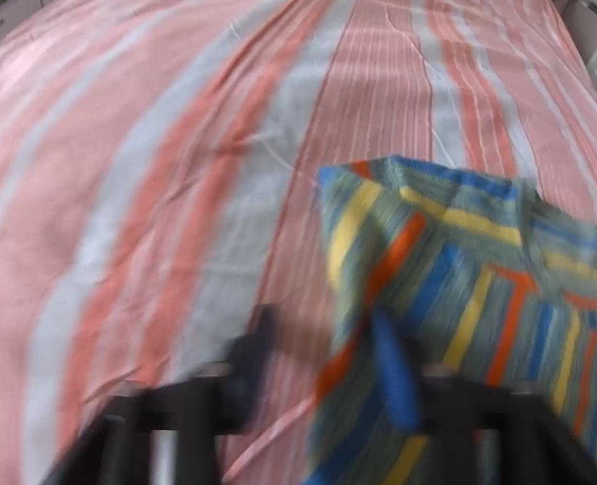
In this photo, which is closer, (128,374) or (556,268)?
(128,374)

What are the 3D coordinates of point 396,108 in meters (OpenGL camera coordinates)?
(0.071, 0.099, -0.193)

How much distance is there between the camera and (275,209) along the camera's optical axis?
14.8 cm

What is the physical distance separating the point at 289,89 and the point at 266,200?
0.092 meters

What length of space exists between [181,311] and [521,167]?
0.857 ft

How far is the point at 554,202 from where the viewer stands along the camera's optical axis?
177 mm

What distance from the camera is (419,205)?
155mm

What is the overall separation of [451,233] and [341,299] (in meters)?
0.077

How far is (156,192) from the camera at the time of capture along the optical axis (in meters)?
0.147

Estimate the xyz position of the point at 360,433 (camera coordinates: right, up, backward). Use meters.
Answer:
(0.024, -0.078, -0.101)

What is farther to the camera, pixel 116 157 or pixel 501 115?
pixel 501 115

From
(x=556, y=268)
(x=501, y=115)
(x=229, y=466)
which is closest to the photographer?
(x=229, y=466)

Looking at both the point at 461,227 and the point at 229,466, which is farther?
the point at 461,227

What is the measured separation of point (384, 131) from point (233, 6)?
251 mm

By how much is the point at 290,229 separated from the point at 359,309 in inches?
1.97

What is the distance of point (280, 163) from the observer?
0.160 m

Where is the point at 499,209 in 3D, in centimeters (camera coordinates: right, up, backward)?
(13.1, 2.1, -16.2)

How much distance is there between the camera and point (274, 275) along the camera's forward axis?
0.133m

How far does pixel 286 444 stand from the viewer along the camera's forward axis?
0.102 metres

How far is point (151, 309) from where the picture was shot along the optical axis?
0.123m

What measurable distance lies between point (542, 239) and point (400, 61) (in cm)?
19.9

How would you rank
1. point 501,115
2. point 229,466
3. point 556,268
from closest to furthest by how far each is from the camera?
point 229,466
point 556,268
point 501,115

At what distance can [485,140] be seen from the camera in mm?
193
